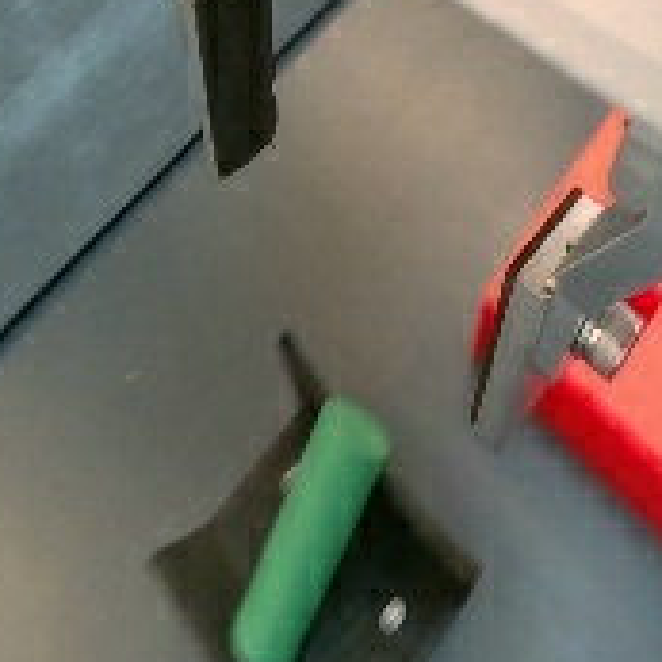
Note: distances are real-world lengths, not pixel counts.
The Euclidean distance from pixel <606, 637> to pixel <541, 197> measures 19.8 cm.
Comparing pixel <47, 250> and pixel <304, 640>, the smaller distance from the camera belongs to pixel <304, 640>.
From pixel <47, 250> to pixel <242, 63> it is 28.5 cm.
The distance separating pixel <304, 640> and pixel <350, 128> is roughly 25.1 cm.
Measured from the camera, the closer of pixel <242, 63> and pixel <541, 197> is pixel <242, 63>.
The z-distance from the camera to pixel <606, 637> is 29.0 cm.
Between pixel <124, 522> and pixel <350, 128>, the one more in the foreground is pixel <124, 522>.
